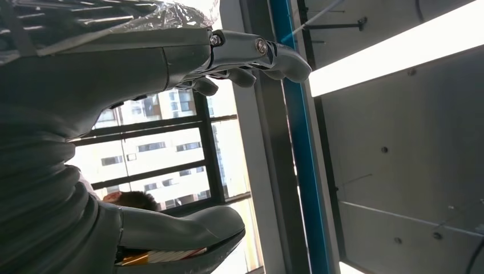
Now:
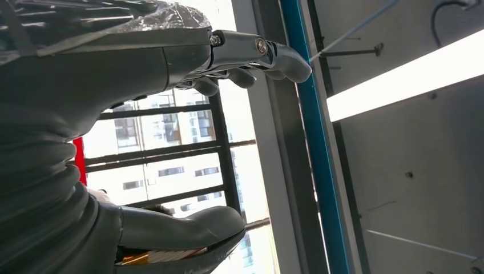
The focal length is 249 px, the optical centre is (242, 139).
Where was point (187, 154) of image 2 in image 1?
[168, 129]
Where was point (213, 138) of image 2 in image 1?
[194, 113]
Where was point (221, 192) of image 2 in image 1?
[203, 167]
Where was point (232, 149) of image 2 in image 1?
[213, 124]
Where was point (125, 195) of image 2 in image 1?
[104, 171]
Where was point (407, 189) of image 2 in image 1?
[381, 163]
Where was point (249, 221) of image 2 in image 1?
[230, 195]
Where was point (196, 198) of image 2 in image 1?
[177, 173]
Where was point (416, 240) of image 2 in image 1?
[387, 210]
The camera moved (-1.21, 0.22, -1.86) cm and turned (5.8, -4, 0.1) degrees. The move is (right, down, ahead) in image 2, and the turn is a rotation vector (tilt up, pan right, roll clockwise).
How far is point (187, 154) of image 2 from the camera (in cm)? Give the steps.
Match in image 1: (168, 129)
Lens distortion: small
With the camera's turn undone = (168, 129) rotated by (-5.8, 4, -0.1) degrees = (187, 154)
Parallax in x = 187 - 187 = 0 px, too small to triangulate
Estimated depth: about 267.7 cm
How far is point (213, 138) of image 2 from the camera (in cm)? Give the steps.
Match in image 1: (194, 113)
Lens distortion: small
With the camera's turn undone = (194, 113) rotated by (-5.8, 4, -0.1) degrees = (212, 139)
Parallax in x = 212 - 213 = -1 px, too small to triangulate
Estimated depth: about 277.3 cm
